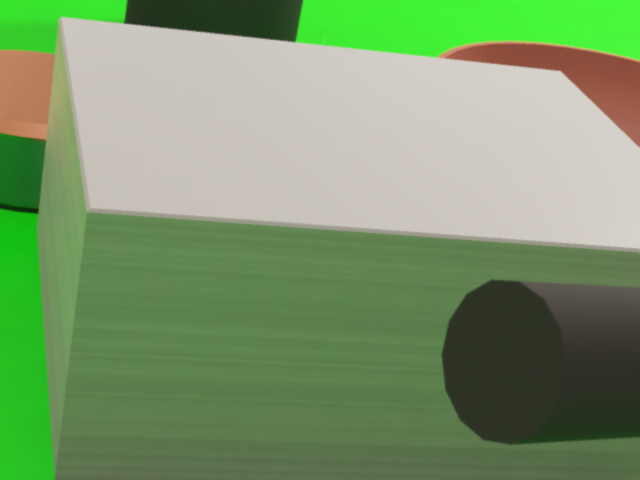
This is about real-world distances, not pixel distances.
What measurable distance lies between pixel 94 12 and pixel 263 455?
414 mm

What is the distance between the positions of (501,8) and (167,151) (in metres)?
0.56

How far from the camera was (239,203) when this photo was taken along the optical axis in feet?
1.16

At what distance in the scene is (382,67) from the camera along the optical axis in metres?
0.48

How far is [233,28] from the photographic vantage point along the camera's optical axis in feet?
2.22

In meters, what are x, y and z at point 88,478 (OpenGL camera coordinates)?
(-0.061, -0.063, -0.370)

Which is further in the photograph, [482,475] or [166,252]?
[482,475]

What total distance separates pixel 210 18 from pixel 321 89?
0.786 feet

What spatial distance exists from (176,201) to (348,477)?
0.312 ft

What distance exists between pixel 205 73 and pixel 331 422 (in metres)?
0.12

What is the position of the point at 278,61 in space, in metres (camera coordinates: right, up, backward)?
(-0.014, 0.059, -0.463)

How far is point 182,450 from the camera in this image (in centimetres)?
37.3

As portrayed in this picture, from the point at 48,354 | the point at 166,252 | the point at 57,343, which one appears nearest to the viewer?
the point at 166,252

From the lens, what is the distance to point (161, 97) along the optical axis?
0.41 metres

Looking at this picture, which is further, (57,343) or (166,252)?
(57,343)

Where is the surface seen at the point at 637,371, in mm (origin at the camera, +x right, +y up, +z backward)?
(42, -18, -188)

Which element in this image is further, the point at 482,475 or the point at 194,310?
the point at 482,475

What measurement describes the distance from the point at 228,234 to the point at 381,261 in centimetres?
4.1

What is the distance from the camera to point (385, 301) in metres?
0.36

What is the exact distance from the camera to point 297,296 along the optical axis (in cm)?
35.9

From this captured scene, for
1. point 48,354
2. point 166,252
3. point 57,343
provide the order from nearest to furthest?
point 166,252 < point 57,343 < point 48,354

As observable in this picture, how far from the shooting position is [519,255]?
14.45 inches

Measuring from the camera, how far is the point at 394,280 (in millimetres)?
362
